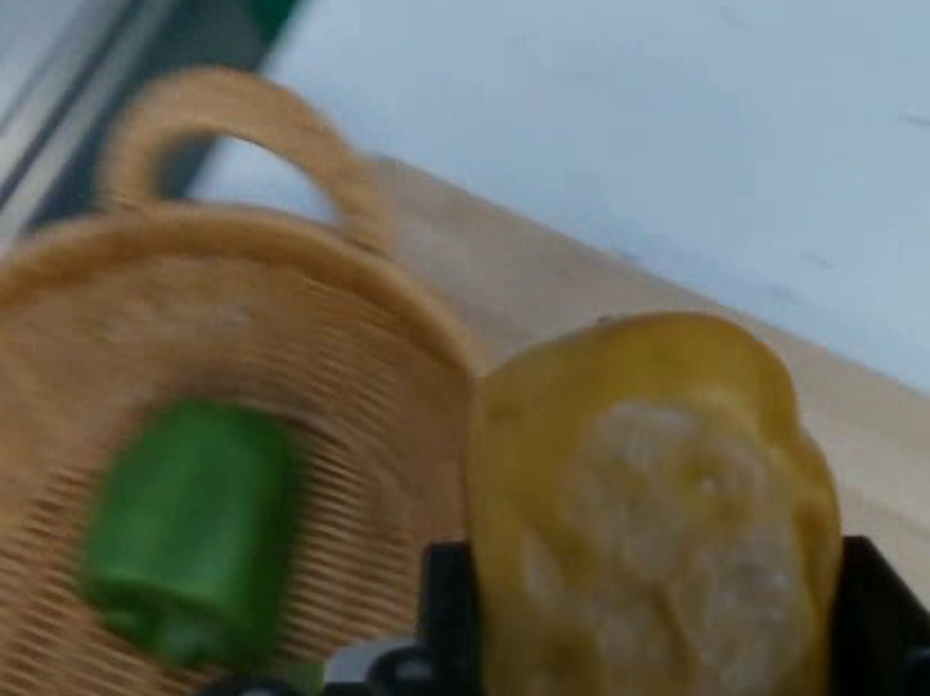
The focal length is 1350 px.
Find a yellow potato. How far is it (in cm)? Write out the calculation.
Pixel: (668, 535)
Opposite edges: (480, 586), (839, 559)
Size in pixels = √((839 - 480)² + (586 - 559)²) = 360 px
Real size ≈ 4.3 cm
Distance from the camera = focal length × real size / size in pixels = 1350 × 4.3 / 360 = 16.1 cm
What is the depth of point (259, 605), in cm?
43.3
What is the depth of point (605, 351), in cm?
17.3
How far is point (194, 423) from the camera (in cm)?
44.8
